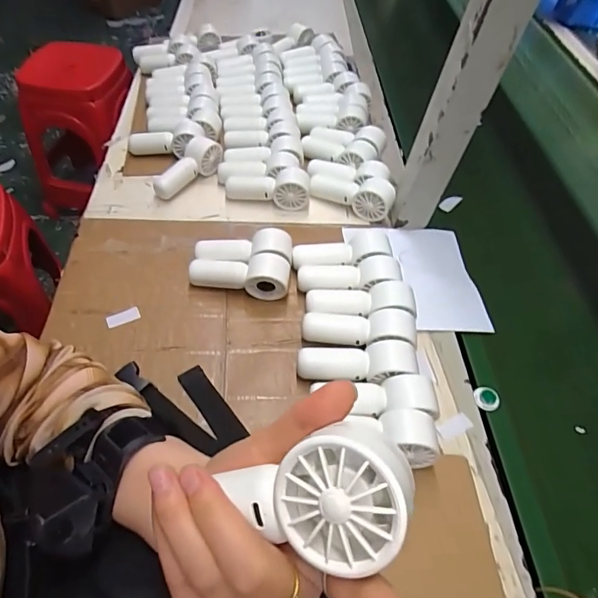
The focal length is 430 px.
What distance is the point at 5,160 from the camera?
5.075 ft

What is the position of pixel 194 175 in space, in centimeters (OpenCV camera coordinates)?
(-14.6, -17.0, 57.2)

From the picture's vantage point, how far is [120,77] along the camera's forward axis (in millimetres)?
1187

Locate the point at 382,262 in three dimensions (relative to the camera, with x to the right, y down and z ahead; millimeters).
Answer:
(86, -40, 480)

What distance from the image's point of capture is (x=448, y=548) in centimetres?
38.3

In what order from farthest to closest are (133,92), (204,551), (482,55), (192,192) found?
(133,92) → (192,192) → (482,55) → (204,551)

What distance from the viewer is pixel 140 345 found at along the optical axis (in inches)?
17.13

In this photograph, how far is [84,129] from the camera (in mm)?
1164

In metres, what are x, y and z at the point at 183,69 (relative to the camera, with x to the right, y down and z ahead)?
(-0.195, -0.385, 0.695)

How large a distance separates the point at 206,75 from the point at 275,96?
0.406ft

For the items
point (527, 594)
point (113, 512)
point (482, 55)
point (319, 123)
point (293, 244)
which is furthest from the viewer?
point (319, 123)

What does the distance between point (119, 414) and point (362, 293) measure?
11.01 inches

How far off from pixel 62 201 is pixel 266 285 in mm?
1222

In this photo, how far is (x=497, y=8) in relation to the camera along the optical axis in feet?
1.23

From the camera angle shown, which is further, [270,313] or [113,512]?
[270,313]

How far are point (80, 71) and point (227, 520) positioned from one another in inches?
56.02

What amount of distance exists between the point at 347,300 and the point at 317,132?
0.30 m

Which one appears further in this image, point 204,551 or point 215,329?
point 215,329

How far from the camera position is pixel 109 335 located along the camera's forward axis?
43.9 cm

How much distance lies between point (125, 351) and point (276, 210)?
268mm

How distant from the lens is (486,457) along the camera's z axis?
1.365 ft

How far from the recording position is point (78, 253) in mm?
495

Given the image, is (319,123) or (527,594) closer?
(527,594)
